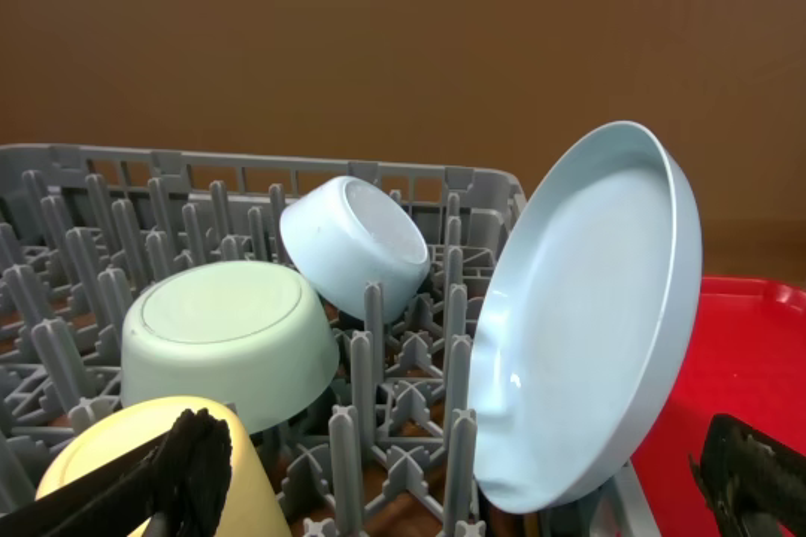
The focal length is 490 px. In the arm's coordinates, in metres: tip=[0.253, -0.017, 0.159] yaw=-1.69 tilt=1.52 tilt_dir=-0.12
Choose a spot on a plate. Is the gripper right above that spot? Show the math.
Plate: pixel (585, 315)
Going straight down, the gripper lands: below the picture
Offset right in the picture ≈ 0.066 m
Offset up in the picture ≈ 0.138 m
Picture right, in the arm's axes = (cos(yaw), sin(yaw)) = (cos(-1.69), sin(-1.69)) = (-0.119, -0.993)
Picture up, in the arm's axes = (-sin(yaw), cos(yaw)) = (0.993, -0.119)
Move = offset right × picture right + offset up × picture up = 0.066 × (-0.119, -0.993) + 0.138 × (0.993, -0.119) = (0.129, -0.082) m
New position = tip + move = (0.253, -0.017) + (0.129, -0.082) = (0.382, -0.099) m
Length of the move = √(0.129² + (-0.082)²) = 0.153 m
Lined up (within 0.02 m)? 0.153 ≥ 0.02, so no
